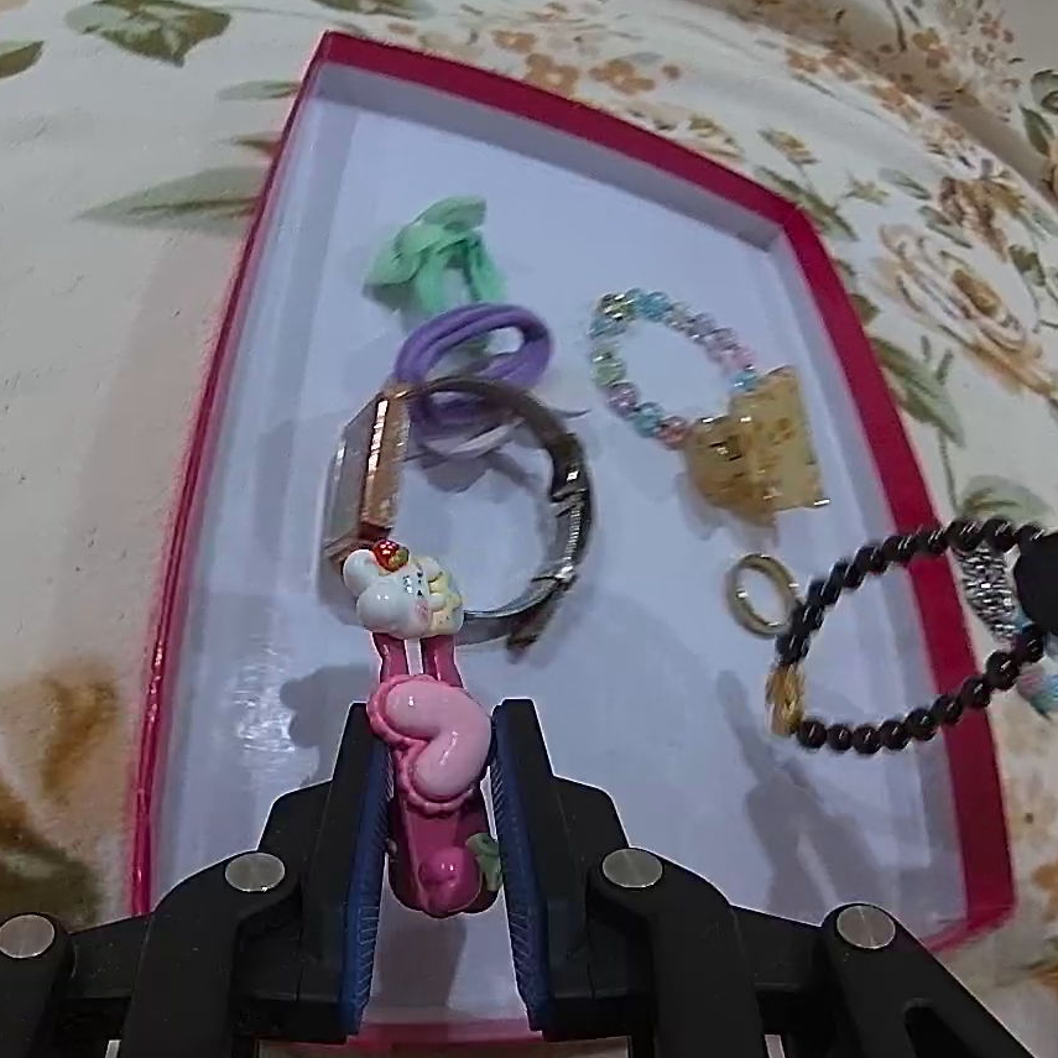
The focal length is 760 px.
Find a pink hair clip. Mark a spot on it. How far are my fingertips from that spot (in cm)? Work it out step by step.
Where the fingertips would meet: at (439, 731), depth ≈ 13.1 cm
Pink hair clip: at (431, 725), depth ≈ 11.2 cm
Ahead = object depth − fingertip depth = 11.2 − 13.1 = -1.9 cm
Right of the fingertips ≈ -0.1 cm
Down from the fingertips ≈ -0.6 cm
Straight-line distance = √(ahead² + right² + down²) = √((-1.9)² + (-0.1)² + (-0.6)²) = 2.0 cm
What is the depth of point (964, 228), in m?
0.42
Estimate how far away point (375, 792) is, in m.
0.10
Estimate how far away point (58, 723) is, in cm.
13.0
